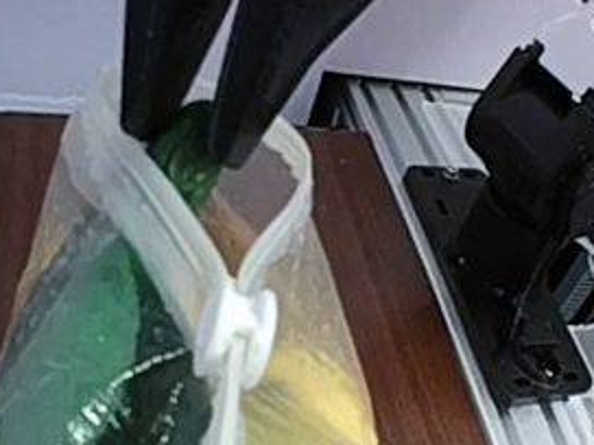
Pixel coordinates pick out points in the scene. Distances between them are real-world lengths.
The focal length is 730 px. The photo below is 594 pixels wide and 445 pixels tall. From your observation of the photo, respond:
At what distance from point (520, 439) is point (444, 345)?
0.07 metres

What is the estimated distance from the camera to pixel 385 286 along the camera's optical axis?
45.0 cm

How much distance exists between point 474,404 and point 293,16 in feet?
1.03

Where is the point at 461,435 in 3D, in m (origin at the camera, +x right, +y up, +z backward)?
(0.090, -0.115, -0.381)

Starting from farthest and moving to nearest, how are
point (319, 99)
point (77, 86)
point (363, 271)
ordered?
1. point (319, 99)
2. point (77, 86)
3. point (363, 271)

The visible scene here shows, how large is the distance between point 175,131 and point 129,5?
2.7 centimetres

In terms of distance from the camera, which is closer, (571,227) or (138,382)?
(138,382)

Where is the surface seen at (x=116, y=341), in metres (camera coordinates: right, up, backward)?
(-0.029, -0.020, -0.118)

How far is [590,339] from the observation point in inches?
17.79

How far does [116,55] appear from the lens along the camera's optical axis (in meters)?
0.54

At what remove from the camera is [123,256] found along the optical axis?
0.13 metres

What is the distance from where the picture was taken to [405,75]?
2.030 ft

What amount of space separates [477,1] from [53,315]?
20.92 inches

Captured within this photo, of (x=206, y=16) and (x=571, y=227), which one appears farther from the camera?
(x=571, y=227)

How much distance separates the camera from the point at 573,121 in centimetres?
35.9

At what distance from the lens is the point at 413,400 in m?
0.39

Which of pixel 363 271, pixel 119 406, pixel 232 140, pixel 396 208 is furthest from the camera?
pixel 396 208

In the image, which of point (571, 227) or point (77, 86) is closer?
point (571, 227)

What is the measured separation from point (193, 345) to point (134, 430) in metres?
0.02

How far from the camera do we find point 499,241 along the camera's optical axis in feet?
1.40

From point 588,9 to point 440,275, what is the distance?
191 mm

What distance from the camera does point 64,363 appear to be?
0.380 feet

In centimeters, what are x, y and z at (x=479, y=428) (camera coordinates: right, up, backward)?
(10.1, -11.3, -38.7)
